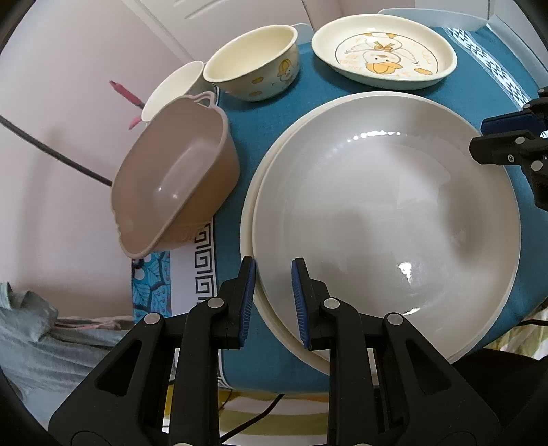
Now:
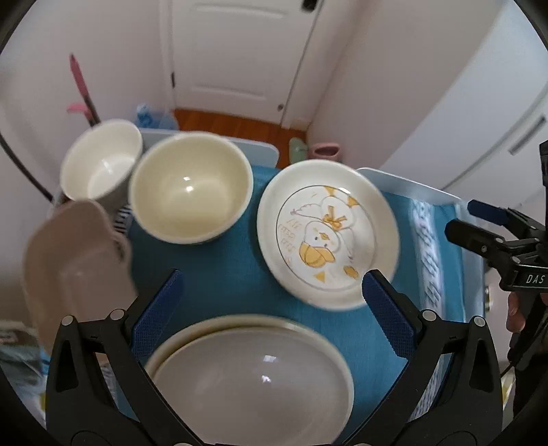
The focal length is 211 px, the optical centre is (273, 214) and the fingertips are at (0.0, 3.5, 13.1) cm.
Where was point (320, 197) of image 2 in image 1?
[363, 39]
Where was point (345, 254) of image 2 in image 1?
[408, 62]
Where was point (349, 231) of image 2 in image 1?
[402, 49]
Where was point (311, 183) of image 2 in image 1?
[350, 35]
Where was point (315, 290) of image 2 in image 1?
[399, 81]
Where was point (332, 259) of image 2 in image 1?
[399, 66]
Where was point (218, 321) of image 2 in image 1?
[317, 109]
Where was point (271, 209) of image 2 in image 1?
[327, 54]
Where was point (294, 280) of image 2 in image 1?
[375, 80]
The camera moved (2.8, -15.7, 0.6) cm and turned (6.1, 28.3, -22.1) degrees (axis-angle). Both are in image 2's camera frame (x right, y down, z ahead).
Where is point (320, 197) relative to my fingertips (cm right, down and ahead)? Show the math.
Match in image 1: (363, 39)
Lens distortion: too large to triangulate
Estimated depth: about 27.3 cm
Right of the camera = (x - centre x) * depth / focal length = (320 - 273) * 27.3 / 211 = 6.1 cm
Down from the camera = (y - centre y) * depth / focal length = (197 - 214) * 27.3 / 211 = -2.2 cm
From the fingertips = (right, down, depth) - fingertips = (6.1, -2.2, 27.3) - (0.0, 3.5, 13.1) = (6.1, -5.7, 14.2) cm
Would closing now pinch that exact spot? no
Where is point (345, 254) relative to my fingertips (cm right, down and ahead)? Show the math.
Match in image 1: (408, 62)
Lens distortion: too large to triangulate
Estimated depth: about 25.1 cm
Right of the camera: about 9.0 cm
Down from the camera: about 5.0 cm
From the fingertips = (right, down, depth) - fingertips = (9.0, 5.0, 25.1) - (0.0, 3.5, 13.1) = (9.0, 1.5, 12.0) cm
Would closing now pinch that exact spot? no
